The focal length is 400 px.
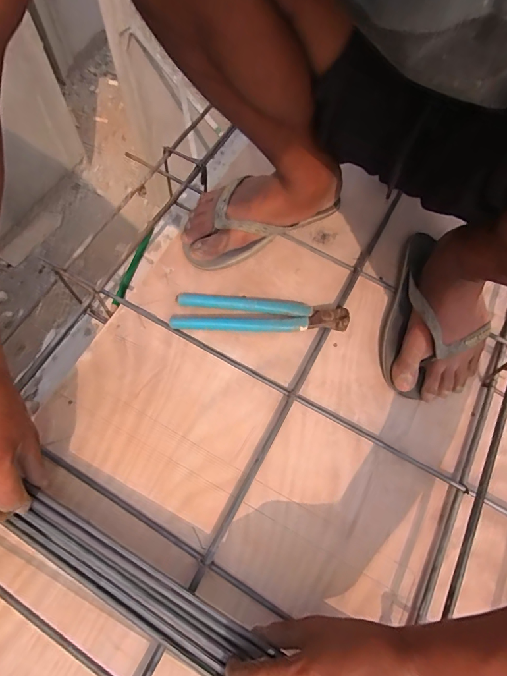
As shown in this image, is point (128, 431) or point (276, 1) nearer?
point (276, 1)

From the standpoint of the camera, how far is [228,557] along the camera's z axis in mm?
411

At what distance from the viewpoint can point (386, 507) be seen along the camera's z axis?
0.438m

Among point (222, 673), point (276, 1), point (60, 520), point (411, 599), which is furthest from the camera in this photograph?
point (411, 599)

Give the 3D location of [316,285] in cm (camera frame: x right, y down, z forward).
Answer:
(8.6, -7.2, 54.8)

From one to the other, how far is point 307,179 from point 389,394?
0.280 m

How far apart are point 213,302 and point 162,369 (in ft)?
0.355

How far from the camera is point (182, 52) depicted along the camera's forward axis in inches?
11.63

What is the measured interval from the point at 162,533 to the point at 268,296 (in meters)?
0.309

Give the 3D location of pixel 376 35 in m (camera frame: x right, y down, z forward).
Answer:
(0.063, -0.154, 0.205)

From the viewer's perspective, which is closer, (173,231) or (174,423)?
(174,423)

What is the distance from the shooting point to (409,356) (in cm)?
47.9

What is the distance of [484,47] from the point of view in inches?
7.69

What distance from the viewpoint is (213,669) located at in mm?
322

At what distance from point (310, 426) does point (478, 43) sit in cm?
37.0

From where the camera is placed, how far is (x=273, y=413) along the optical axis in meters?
0.475

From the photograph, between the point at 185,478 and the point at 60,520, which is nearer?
the point at 60,520

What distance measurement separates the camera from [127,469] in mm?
438

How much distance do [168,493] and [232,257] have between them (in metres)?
0.303

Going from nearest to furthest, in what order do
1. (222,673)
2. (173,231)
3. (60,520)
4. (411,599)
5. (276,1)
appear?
(276,1), (222,673), (60,520), (411,599), (173,231)

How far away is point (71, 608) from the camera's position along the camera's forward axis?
389 millimetres

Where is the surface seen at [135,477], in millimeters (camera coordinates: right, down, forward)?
(-128, 151, 436)

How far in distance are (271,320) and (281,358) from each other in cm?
5.0
